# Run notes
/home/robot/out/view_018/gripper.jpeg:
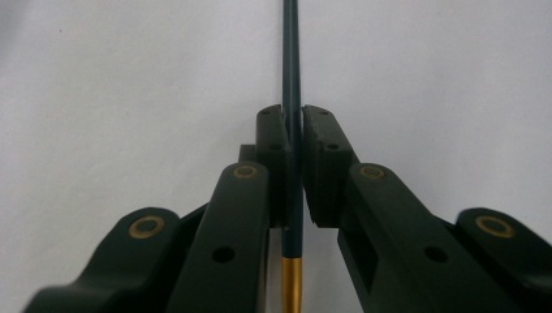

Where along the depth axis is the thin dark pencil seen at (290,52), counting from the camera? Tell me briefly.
About 0.110 meters from the camera.

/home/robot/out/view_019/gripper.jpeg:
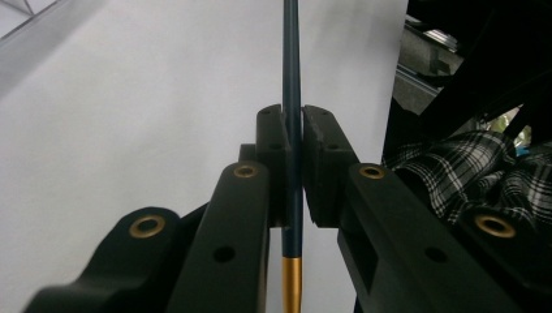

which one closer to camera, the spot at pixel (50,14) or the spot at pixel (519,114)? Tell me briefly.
Looks like the spot at pixel (50,14).

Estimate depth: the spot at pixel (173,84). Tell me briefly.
Around 0.197 meters.

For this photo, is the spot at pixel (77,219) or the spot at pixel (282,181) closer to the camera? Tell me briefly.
That would be the spot at pixel (282,181).

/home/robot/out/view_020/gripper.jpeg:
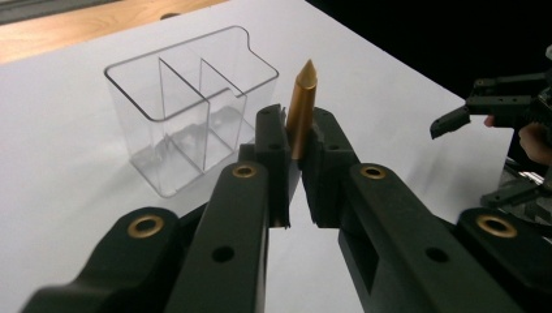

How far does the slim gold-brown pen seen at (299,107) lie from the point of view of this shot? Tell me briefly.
Close to 0.096 meters.

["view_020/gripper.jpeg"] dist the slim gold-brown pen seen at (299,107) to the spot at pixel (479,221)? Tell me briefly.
About 0.059 meters apart.

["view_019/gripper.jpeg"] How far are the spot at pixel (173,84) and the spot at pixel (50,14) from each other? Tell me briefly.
Close to 0.095 meters.

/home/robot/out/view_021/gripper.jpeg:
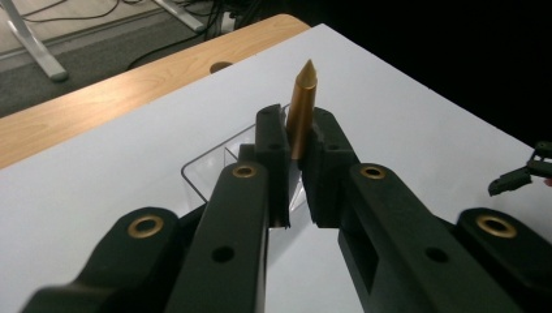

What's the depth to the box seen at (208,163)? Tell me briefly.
The depth is 0.230 meters.

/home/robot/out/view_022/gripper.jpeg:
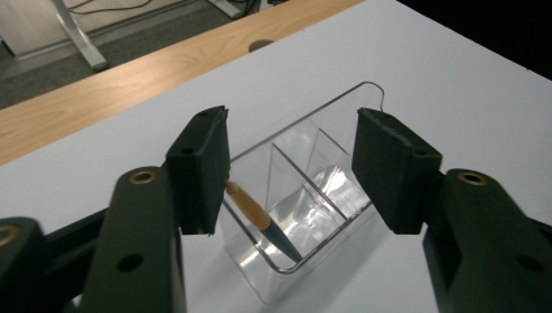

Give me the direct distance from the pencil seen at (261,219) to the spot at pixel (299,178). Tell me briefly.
They're about 0.032 meters apart.

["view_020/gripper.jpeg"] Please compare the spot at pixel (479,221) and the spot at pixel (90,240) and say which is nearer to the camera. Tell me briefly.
Should be the spot at pixel (479,221).

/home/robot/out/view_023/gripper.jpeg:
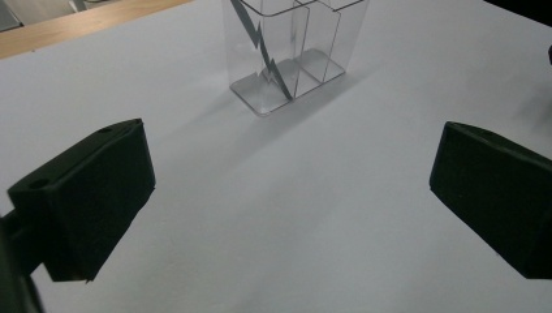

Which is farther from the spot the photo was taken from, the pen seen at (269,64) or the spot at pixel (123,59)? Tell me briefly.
the spot at pixel (123,59)

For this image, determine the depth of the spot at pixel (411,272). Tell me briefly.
It's about 0.197 meters away.

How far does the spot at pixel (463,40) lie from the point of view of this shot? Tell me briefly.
Approximately 0.389 meters.

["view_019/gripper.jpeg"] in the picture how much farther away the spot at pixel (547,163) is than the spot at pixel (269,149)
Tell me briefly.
Roughly 0.167 meters farther from the camera.

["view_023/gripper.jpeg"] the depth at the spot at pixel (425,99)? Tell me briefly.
The spot at pixel (425,99) sits about 0.309 meters away.

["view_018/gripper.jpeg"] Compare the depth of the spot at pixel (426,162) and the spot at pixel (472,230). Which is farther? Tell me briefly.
The spot at pixel (426,162), I'd say.

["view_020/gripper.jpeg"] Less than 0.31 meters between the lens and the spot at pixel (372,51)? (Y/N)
N

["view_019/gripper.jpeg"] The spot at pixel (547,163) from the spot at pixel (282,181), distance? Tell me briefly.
Estimated: 0.296 meters.

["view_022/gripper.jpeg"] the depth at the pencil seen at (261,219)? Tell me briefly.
It's roughly 0.158 meters from the lens.

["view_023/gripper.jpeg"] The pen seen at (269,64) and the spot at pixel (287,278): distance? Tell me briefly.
Close to 0.162 meters.

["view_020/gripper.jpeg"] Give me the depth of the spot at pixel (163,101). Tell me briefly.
The camera is 0.244 meters from the spot at pixel (163,101).

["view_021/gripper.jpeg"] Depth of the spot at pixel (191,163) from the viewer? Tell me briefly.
0.214 meters from the camera.

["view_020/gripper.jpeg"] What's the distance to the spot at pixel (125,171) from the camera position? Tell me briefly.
About 0.259 meters from the camera.

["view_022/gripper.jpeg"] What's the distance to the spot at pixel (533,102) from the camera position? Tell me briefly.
That's 0.346 meters.

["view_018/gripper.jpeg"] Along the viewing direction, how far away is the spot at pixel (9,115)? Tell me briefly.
Roughly 0.104 meters.

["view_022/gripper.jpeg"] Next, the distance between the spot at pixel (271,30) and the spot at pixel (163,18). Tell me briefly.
1.403 meters

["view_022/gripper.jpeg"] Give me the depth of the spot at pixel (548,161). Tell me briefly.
It's roughly 0.295 meters from the lens.

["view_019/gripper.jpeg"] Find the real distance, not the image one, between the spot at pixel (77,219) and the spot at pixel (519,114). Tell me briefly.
Roughly 1.270 meters.

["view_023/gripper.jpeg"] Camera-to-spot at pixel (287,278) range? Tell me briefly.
I'd say 0.189 meters.

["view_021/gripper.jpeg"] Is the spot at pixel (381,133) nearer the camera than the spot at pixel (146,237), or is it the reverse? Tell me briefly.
That's the spot at pixel (146,237).

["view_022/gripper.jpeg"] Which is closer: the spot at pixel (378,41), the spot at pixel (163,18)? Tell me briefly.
Pretty sure it's the spot at pixel (378,41).

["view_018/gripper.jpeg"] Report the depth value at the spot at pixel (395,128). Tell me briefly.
It's roughly 0.112 meters from the lens.

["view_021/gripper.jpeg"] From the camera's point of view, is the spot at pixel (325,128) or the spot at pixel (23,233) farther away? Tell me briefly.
That would be the spot at pixel (23,233).

